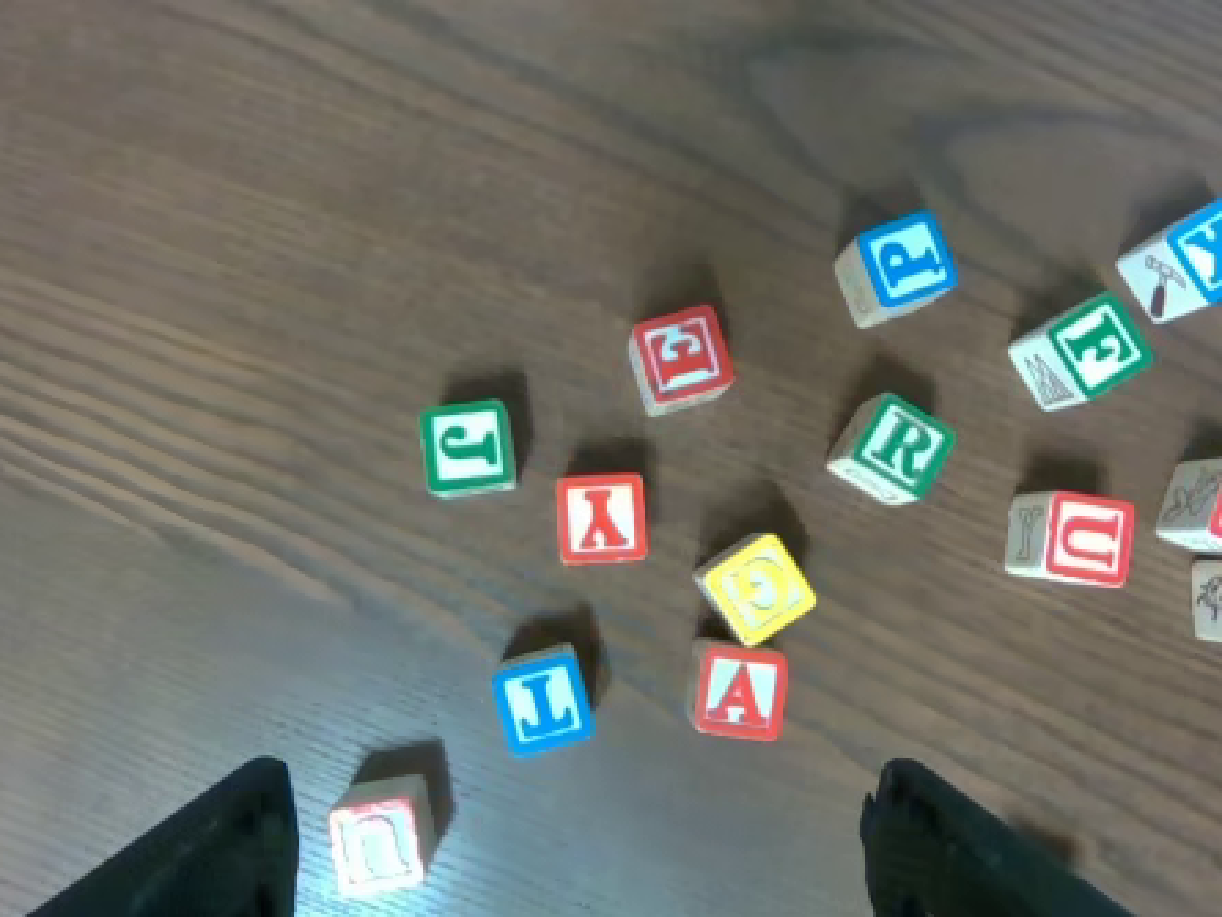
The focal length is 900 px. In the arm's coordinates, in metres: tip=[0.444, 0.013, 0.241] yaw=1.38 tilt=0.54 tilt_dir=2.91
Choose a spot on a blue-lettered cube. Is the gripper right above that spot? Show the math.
Blue-lettered cube: at (542, 685)
Where the gripper would land: (552, 634)
Offset right in the image ≈ -0.003 m
Offset up in the image ≈ -0.015 m
Image right, in the arm's axes = (cos(yaw), sin(yaw)) = (cos(1.38), sin(1.38)) = (0.190, 0.982)
Image up, in the arm's axes = (-sin(yaw), cos(yaw)) = (-0.982, 0.190)
Move = offset right × image right + offset up × image up = -0.003 × (0.190, 0.982) + (-0.015) × (-0.982, 0.190) = (0.014, -0.006) m
Target = tip + move = (0.444, 0.013) + (0.014, -0.006) = (0.458, 0.007) m
Distance to move = √(0.014² + (-0.006)²) = 0.015 m
Lined up (within 0.02 m)? 0.015 < 0.02, so yes
